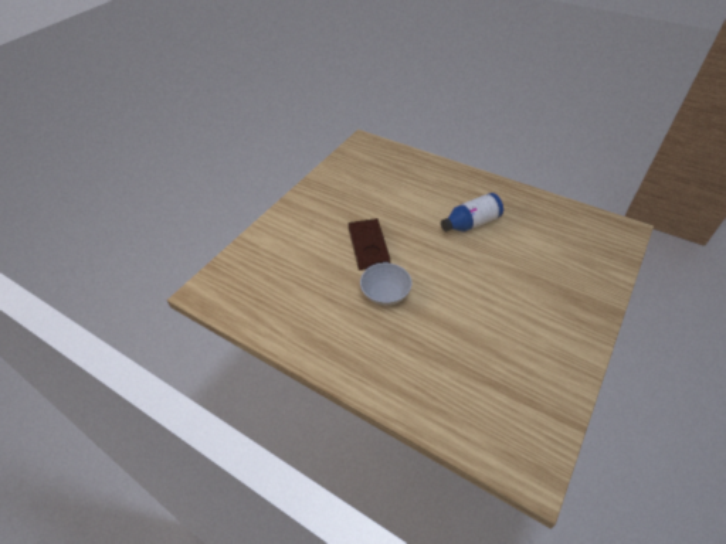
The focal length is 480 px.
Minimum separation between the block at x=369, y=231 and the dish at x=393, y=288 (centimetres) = 2.3
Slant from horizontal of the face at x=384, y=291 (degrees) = 0
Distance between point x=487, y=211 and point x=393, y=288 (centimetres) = 29.3
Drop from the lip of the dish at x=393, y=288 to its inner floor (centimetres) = 3.3
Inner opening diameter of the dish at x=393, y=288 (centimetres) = 10.1
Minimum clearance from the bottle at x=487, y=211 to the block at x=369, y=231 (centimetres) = 13.7
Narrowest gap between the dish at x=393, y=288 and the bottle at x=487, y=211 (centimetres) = 16.2
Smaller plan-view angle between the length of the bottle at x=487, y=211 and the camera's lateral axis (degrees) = 29
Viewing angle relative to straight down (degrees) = 42
